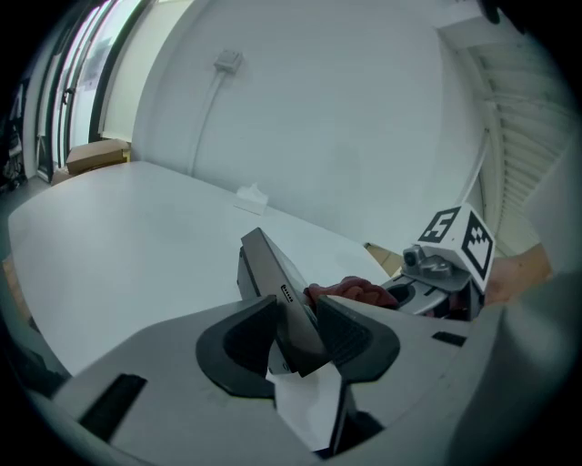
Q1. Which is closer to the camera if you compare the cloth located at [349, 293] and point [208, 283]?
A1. The cloth located at [349, 293].

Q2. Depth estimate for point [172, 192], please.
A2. 32.6 centimetres.

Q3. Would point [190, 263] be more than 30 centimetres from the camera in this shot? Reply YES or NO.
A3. NO.

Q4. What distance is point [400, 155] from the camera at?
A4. 54.0 centimetres.

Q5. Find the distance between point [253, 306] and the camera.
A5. 7.9 centimetres.

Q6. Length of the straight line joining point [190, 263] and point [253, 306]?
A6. 19.5 centimetres.

